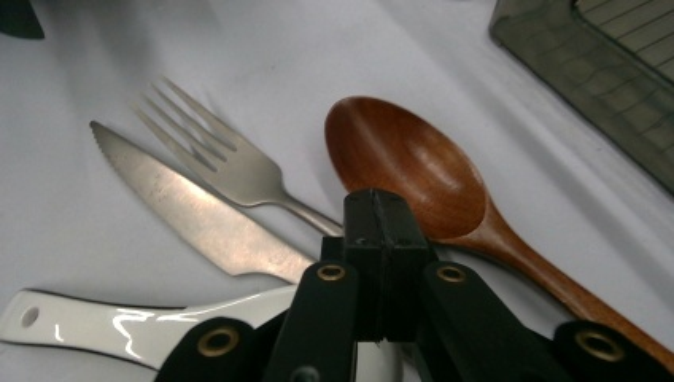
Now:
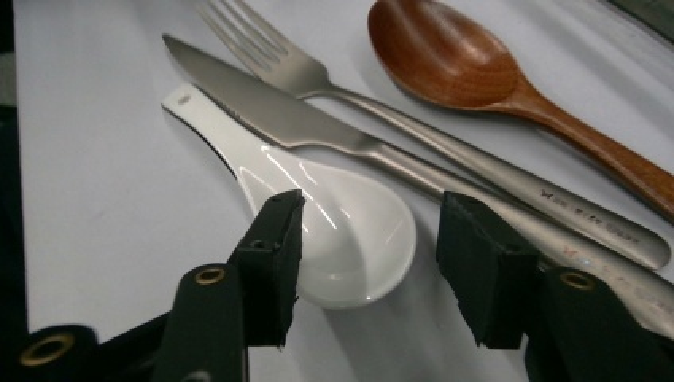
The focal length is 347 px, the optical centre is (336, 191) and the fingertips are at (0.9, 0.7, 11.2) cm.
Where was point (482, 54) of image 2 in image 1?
[449, 176]
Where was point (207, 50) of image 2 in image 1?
[142, 141]
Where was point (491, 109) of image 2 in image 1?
[458, 242]
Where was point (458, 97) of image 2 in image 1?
[423, 224]
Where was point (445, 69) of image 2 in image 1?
[409, 187]
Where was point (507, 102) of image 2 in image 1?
[475, 236]
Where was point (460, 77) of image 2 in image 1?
[425, 199]
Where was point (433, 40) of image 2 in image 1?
[397, 153]
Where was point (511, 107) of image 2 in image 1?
[478, 242]
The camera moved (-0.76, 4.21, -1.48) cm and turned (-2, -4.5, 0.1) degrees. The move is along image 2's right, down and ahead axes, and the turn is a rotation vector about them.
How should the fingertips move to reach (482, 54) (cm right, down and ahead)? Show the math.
In image 1: (449, 176)
Lens distortion: small
With the camera's turn undone = (449, 176) rotated by (2, 4.5, -0.1) degrees = (480, 163)
Parallax in y = 163 - 54 = 109 px
Pixels from centre = 163 - 191 = -28 px
Depth = (focal length * move down - pixels from centre * move ahead) / parallax = (347 * 4.21 - (-28) * (-1.48)) / 109 = (1460.87 - 41.44) / 109 = 1419.43 / 109 = 13.0 cm
Right of the camera = (x - centre x) * depth / focal length = (482 - 336) * 13.0 / 347 = 5.5 cm
Down from the camera = (y - centre y) * depth / focal length = (54 - 191) * 13.0 / 347 = -5.1 cm
Offset = (right, down, depth) - fingertips = (5.5, -5.1, 13.0) - (0.9, 0.7, 11.2) = (4.6, -5.8, 1.8) cm
Between the fingers? no
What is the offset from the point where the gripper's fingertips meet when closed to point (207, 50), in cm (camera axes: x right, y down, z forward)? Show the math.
In image 1: (142, 141)
Lens distortion: small
With the camera's turn undone = (142, 141) rotated by (2, 4.5, -0.1) degrees = (175, 131)
Parallax in y = 131 - 50 = 81 px
Pixels from centre = 131 - 191 = -60 px
Depth = (focal length * move down - pixels from centre * move ahead) / parallax = (347 * 4.21 - (-60) * (-1.48)) / 81 = (1460.87 - 88.8) / 81 = 1372.07 / 81 = 16.9 cm
Right of the camera = (x - centre x) * depth / focal length = (207 - 336) * 16.9 / 347 = -6.3 cm
Down from the camera = (y - centre y) * depth / focal length = (50 - 191) * 16.9 / 347 = -6.9 cm
Offset = (right, down, depth) - fingertips = (-6.3, -6.9, 16.9) - (0.9, 0.7, 11.2) = (-7.2, -7.6, 5.7) cm
Between the fingers? no
